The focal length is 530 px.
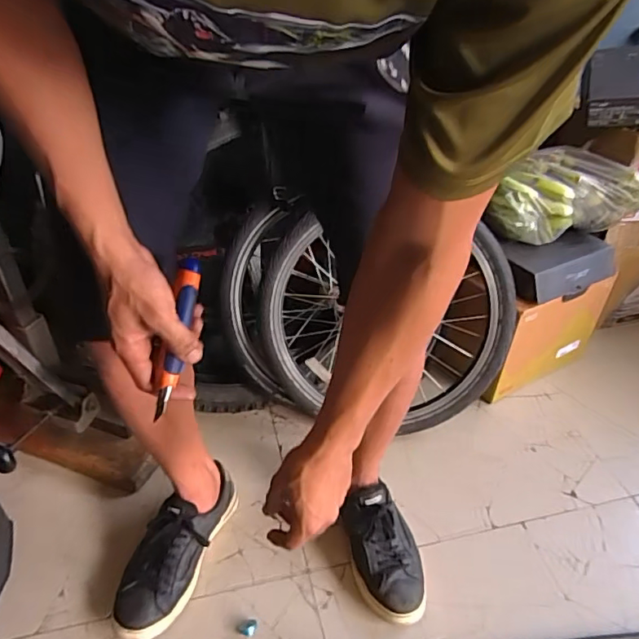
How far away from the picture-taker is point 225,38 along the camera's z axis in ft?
0.950

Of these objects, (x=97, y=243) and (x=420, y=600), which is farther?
(x=420, y=600)

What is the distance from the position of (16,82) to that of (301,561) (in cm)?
74.4

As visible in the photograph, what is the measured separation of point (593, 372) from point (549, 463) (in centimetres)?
62.8

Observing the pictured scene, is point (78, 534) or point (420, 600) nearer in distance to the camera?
point (420, 600)

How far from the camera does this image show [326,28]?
270 millimetres

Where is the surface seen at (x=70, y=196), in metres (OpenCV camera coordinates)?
(-0.209, -0.103, 0.443)

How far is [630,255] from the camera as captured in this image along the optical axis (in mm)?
1196

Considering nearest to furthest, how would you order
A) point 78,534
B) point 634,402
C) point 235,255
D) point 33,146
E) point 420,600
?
point 33,146
point 420,600
point 78,534
point 235,255
point 634,402

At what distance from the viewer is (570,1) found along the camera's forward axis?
238 mm

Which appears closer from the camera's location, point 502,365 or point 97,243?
point 97,243

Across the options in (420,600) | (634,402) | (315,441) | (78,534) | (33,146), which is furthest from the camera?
(634,402)

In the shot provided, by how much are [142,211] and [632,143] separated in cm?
96.7

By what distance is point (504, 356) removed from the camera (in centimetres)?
101.0

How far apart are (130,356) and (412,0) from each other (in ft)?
1.213

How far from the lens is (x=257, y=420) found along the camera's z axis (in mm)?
1080

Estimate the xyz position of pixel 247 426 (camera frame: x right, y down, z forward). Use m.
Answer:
(-0.146, 0.218, 1.071)

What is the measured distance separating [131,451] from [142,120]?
0.643 metres

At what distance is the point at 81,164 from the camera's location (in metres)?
0.448

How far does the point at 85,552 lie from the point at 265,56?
0.831 m

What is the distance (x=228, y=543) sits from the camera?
870 millimetres

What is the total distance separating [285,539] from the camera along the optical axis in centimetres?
58.1

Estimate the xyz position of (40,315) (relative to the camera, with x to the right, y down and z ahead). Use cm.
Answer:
(-49.7, -0.8, 93.9)
